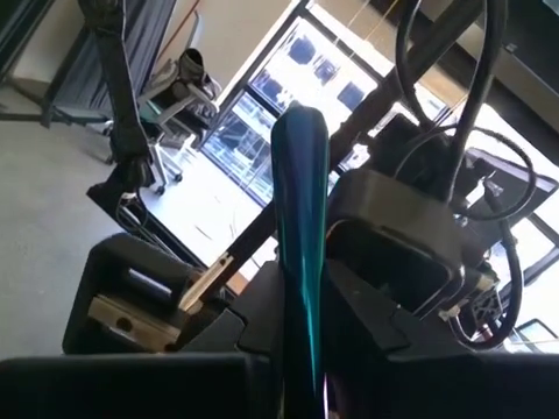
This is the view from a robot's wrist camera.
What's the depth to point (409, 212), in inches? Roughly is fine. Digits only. 6
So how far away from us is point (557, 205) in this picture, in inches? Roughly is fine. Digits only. 142
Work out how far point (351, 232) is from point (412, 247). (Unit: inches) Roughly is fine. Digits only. 1
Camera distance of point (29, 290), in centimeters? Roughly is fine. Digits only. 145
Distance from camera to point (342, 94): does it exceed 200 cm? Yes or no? yes
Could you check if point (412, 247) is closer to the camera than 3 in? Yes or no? no
